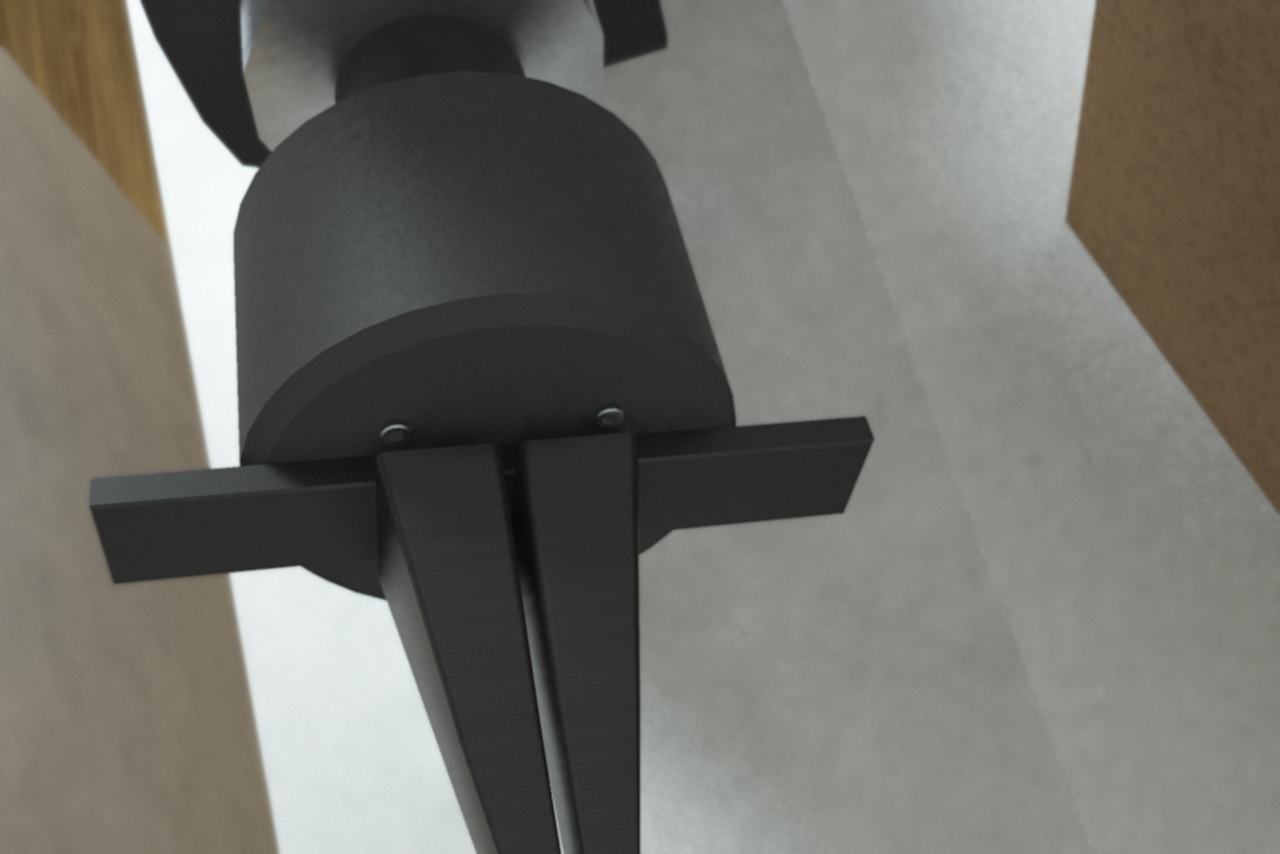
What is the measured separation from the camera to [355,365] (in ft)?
0.66

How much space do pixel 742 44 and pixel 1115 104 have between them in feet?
0.50

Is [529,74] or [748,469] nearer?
[748,469]

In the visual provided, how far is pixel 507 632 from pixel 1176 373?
245mm

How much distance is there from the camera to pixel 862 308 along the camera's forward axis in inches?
15.84

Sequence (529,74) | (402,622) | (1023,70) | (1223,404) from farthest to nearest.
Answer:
(1023,70), (1223,404), (529,74), (402,622)

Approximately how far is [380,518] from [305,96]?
4.55 inches

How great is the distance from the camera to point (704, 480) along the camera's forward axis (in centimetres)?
23.2

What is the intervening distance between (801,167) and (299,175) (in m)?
0.23

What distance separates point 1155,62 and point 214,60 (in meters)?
0.21

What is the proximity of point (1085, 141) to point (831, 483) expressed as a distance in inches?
6.85

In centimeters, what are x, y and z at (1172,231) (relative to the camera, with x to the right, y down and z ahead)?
(13.2, -4.8, 33.9)

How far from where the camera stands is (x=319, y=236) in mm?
216

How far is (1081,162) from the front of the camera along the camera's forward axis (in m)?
0.37

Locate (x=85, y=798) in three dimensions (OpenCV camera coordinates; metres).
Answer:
(-0.263, 0.176, 0.650)

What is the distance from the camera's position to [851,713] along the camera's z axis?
1.140 ft

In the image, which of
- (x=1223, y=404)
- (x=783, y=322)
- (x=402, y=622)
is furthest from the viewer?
(x=783, y=322)

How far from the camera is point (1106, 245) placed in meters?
0.38

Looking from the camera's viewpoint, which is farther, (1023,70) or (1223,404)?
(1023,70)

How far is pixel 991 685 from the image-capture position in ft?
1.13

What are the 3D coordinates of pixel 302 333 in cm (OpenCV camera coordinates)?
(-5.1, -1.4, 20.8)

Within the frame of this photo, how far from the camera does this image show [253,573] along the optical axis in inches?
15.71
